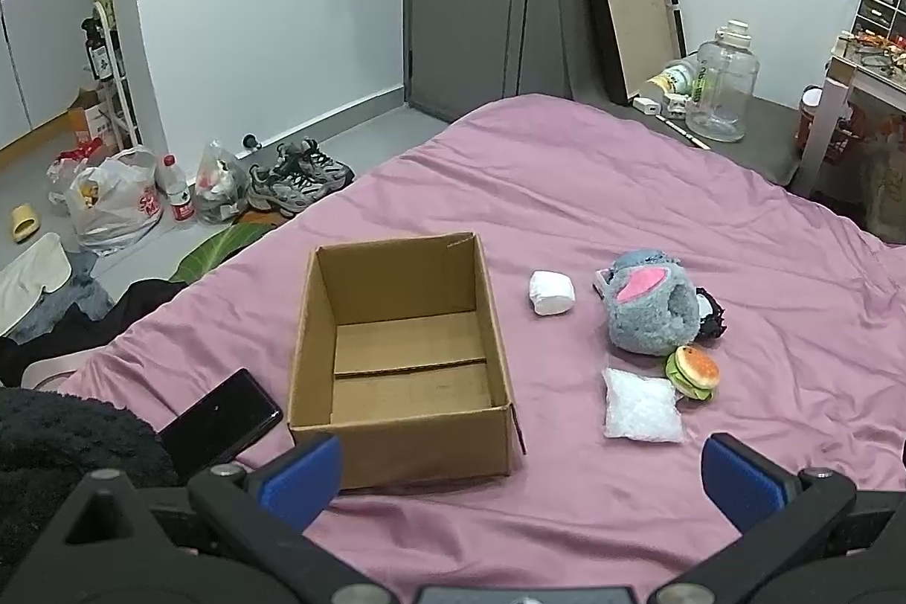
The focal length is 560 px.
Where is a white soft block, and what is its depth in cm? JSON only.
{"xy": [553, 294], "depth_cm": 54.6}
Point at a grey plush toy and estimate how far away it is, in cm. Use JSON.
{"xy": [649, 309], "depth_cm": 47.6}
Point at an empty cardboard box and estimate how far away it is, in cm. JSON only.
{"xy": [400, 357], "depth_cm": 50.8}
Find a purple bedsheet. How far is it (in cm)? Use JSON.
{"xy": [791, 271], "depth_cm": 63.4}
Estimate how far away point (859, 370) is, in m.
0.528
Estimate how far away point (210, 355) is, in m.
0.494
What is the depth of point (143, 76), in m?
1.125
